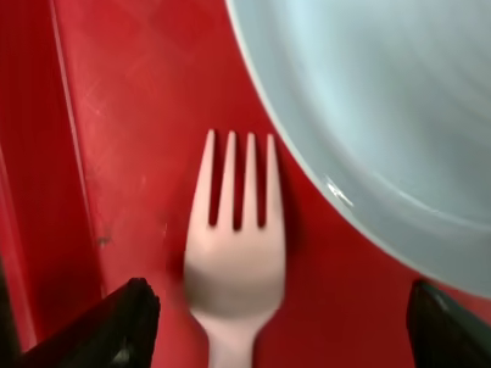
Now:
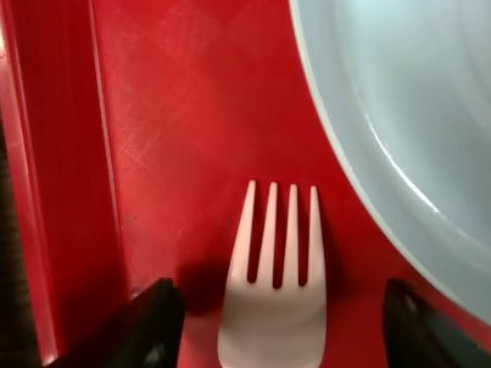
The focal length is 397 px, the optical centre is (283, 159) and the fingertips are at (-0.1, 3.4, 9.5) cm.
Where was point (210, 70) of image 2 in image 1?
[164, 25]
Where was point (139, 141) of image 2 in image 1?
[99, 94]
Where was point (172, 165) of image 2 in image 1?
[132, 116]
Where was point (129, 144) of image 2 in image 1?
[90, 96]
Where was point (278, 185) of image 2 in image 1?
[236, 134]
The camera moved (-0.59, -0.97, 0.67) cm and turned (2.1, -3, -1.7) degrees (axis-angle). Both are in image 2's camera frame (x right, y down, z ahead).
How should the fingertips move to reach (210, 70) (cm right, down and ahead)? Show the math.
In image 1: (164, 25)
Lens distortion: small
With the camera's turn undone = (164, 25) rotated by (-2.1, 3, 1.7) degrees = (191, 40)
Shift in y = 40 - 70 = -30 px
Pixels from centre = 40 - 159 = -119 px
Depth = (focal length · move down - pixels from centre · move ahead) / shift = (397 · (-0.97) - (-119) · 0.67) / (-30) = (-385.09 - (-79.73)) / (-30) = -305.36 / (-30) = 10.2 cm
Right of the camera = (x - centre x) · depth / focal length = (210 - 283) · 10.2 / 397 = -1.9 cm
Down from the camera = (y - centre y) · depth / focal length = (70 - 159) · 10.2 / 397 = -2.3 cm
Offset = (right, down, depth) - fingertips = (-1.9, -2.3, 10.2) - (-0.1, 3.4, 9.5) = (-1.8, -5.7, 0.7) cm
If I closed now, would that point be between the fingertips? no
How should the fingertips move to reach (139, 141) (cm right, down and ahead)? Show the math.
In image 1: (99, 94)
Lens distortion: small
With the camera's turn undone = (99, 94) rotated by (-2.1, 3, 1.7) degrees = (126, 105)
Shift in y = 105 - 141 = -36 px
Pixels from centre = 105 - 159 = -54 px
Depth = (focal length · move down - pixels from centre · move ahead) / shift = (397 · (-0.97) - (-54) · 0.67) / (-36) = (-385.09 - (-36.18)) / (-36) = -348.91 / (-36) = 9.7 cm
Right of the camera = (x - centre x) · depth / focal length = (139 - 283) · 9.7 / 397 = -3.5 cm
Down from the camera = (y - centre y) · depth / focal length = (141 - 159) · 9.7 / 397 = -0.4 cm
Offset = (right, down, depth) - fingertips = (-3.5, -0.4, 9.7) - (-0.1, 3.4, 9.5) = (-3.4, -3.8, 0.2) cm
If I closed now, would that point be between the fingertips? no
